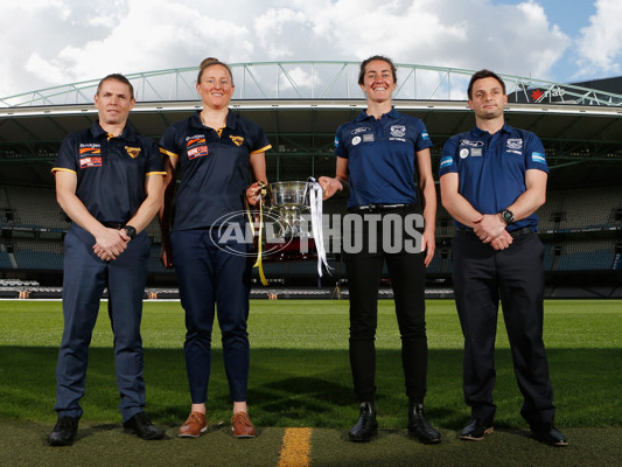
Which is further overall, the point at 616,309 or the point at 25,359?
the point at 616,309

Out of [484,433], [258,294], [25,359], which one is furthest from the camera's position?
[258,294]

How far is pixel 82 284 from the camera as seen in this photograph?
10.4 ft

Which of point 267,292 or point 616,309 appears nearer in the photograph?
point 616,309

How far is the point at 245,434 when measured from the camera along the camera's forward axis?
9.96 feet

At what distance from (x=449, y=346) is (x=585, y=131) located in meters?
25.2

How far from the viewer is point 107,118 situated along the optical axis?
340 centimetres

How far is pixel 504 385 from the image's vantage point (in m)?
4.66

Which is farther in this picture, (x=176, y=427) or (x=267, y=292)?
(x=267, y=292)

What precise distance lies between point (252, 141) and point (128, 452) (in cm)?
196

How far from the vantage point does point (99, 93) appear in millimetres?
3436

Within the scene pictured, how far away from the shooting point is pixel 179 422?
137 inches

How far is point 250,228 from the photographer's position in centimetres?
339

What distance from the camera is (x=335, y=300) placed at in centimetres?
2950

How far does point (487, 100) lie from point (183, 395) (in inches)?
126

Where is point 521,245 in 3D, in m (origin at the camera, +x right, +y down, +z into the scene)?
(1.24, 0.07, 3.10)

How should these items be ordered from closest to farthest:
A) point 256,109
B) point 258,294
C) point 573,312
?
point 573,312 < point 256,109 < point 258,294

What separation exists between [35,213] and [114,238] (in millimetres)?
41793

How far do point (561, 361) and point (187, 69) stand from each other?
25.9 m

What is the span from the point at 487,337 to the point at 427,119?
2506cm

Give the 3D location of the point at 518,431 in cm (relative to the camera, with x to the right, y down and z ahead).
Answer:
(126, 120, 320)

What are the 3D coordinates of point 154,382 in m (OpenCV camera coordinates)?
(-1.45, 1.38, 4.94)

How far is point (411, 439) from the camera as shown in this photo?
3012mm
